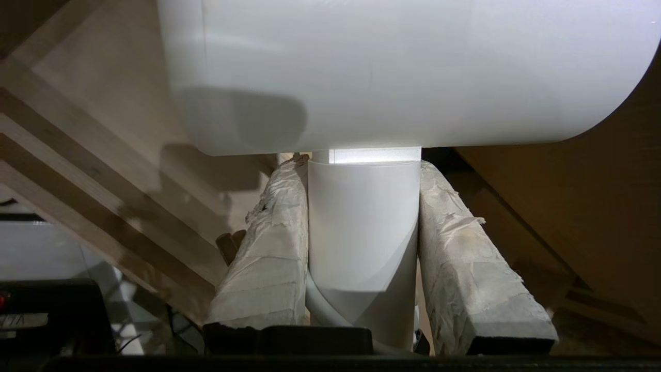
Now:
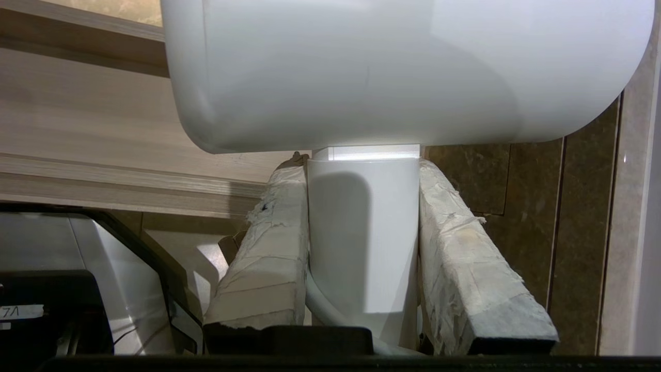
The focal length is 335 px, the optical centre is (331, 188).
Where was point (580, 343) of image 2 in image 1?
out of view
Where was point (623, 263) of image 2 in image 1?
out of view
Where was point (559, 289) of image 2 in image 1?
out of view
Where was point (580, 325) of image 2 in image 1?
out of view
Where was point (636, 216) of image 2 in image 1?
out of view
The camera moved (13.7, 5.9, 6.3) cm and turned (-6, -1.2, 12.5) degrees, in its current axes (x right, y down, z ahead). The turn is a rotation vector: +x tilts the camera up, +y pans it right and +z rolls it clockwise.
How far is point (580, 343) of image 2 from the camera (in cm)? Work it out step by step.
In image 1: out of view, so can't triangulate
Depth ≈ 35.1 cm
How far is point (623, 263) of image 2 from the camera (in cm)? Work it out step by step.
In image 1: out of view, so can't triangulate
Depth ≈ 33.4 cm
